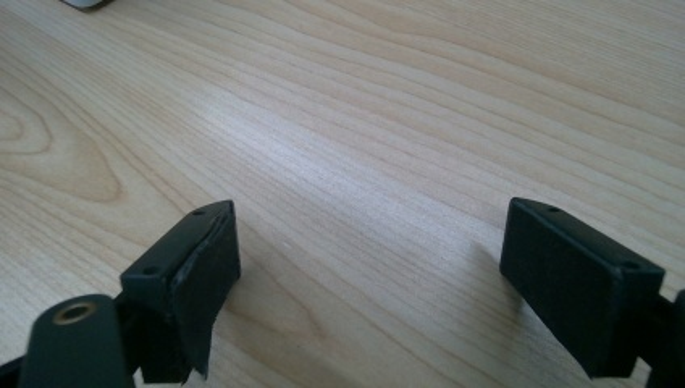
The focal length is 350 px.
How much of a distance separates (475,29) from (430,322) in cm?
12.9

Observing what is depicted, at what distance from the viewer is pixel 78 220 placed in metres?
0.110

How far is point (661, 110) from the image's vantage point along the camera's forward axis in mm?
133

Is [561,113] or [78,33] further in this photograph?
[78,33]

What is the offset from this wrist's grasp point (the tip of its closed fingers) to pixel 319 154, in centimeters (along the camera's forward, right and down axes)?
(1.1, -1.7, -2.0)

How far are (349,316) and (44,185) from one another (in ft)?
0.361

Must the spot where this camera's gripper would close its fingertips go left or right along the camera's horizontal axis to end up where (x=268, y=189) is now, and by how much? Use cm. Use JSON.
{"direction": "left", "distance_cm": 3.3}

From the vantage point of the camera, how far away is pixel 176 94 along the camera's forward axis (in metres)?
0.137

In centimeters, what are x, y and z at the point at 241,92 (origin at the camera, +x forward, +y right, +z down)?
(13.7, -3.9, -3.9)

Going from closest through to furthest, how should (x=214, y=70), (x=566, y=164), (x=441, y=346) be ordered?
(x=441, y=346) < (x=566, y=164) < (x=214, y=70)

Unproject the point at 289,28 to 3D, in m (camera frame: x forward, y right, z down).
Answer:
(0.156, -0.023, -0.074)

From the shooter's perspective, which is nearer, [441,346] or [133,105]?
[441,346]

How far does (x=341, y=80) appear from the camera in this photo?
0.462 ft

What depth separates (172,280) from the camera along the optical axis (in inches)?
2.30

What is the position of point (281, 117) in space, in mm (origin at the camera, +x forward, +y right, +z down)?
(131, -22, -29)

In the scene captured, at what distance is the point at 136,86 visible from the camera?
139mm

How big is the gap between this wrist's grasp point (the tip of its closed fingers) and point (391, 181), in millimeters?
14

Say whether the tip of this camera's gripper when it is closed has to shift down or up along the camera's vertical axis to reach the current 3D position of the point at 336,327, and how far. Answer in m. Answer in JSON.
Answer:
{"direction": "down", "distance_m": 0.030}

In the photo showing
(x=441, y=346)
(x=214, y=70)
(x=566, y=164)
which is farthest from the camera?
(x=214, y=70)

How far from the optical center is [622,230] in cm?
11.0

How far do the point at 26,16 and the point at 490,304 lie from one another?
0.226 meters

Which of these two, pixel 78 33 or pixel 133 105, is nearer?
pixel 133 105

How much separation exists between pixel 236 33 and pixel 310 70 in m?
0.042

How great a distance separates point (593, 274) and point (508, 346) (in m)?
0.042

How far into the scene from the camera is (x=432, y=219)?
112mm

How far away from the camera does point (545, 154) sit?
0.406ft

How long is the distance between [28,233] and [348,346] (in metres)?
0.104
